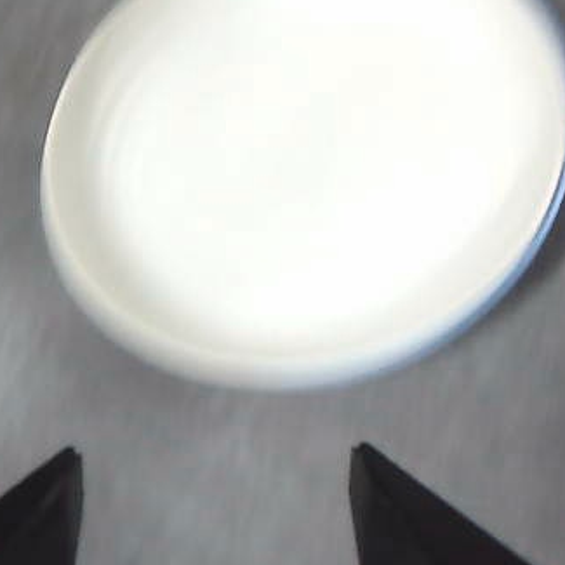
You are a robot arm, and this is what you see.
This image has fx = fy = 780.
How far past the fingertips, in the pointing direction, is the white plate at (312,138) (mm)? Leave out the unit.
223
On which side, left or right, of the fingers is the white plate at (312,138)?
right
